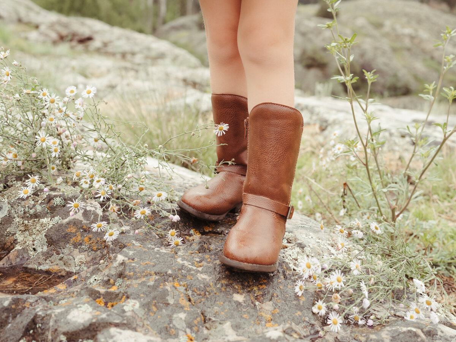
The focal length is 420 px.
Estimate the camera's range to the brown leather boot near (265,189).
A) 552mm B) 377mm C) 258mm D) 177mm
A
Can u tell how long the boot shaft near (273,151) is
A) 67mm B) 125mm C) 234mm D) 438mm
B
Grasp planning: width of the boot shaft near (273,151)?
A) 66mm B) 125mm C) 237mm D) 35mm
A
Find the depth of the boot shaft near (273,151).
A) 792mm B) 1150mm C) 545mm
C
